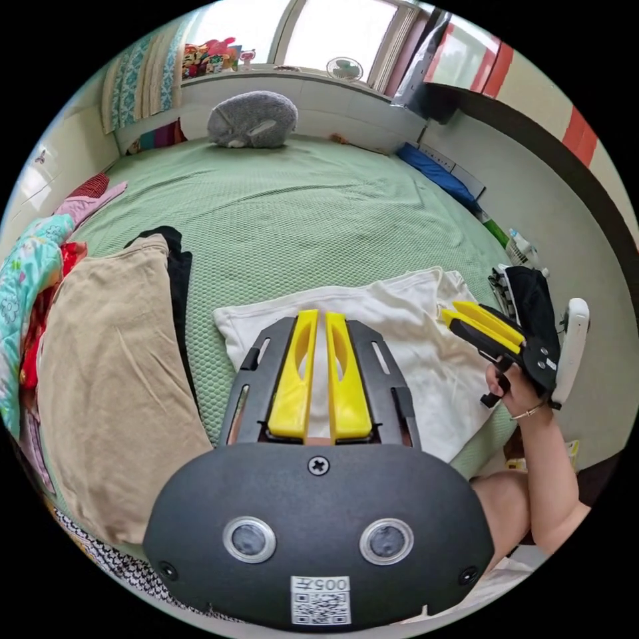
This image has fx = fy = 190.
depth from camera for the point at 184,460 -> 12.0 cm.
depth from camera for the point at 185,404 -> 14.5 cm.
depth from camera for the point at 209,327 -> 22.2 cm.
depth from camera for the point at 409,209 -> 51.1 cm.
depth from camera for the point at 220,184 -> 39.3 cm.
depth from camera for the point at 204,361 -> 20.5 cm.
